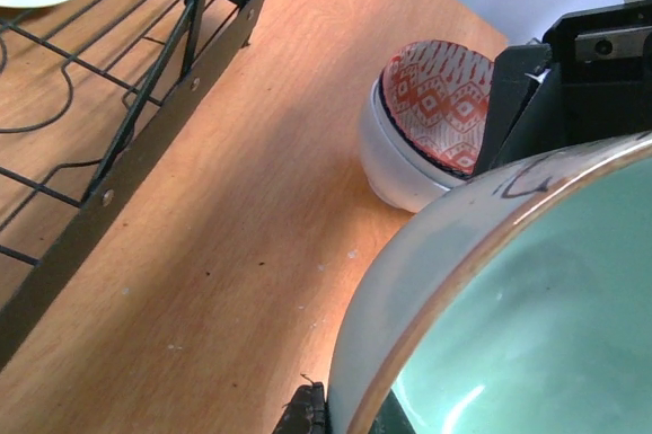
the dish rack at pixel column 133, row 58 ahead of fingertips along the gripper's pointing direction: 10.4 in
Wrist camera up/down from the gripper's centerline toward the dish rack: up
